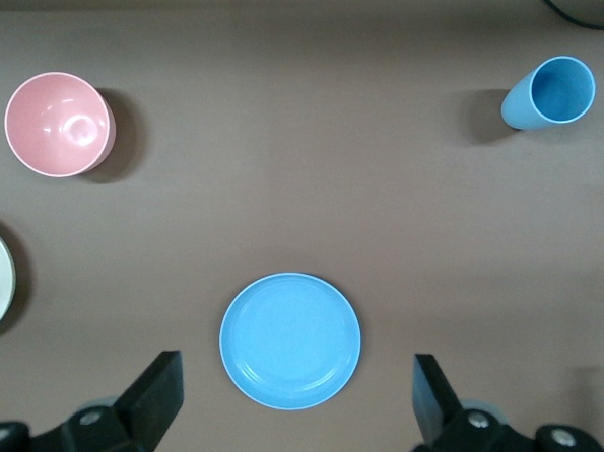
- quick check: the blue plate at column 289, row 340 left or right of the tool tip
Use a full sentence.
- To center on the blue plate at column 289, row 340, the arm must translate left.
- How far does the camera sit from the blue plate at column 289, row 340? Measure in centimeters. Use a full sentence.
- The photo places the blue plate at column 289, row 340 at a depth of 57.0 centimetres.
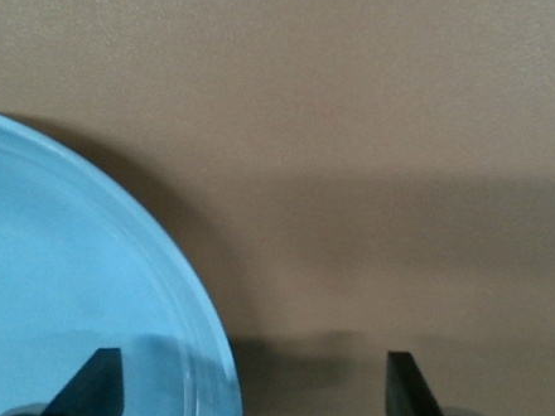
- quick check: the blue plate at column 25, row 265 left or right of the tool tip
Use a full sentence.
- To center on the blue plate at column 25, row 265, the arm must translate left.
- How far does the camera sit from the blue plate at column 25, row 265? Measure in centimeters. Use a full sentence.
- The photo places the blue plate at column 25, row 265 at a depth of 15.7 centimetres.
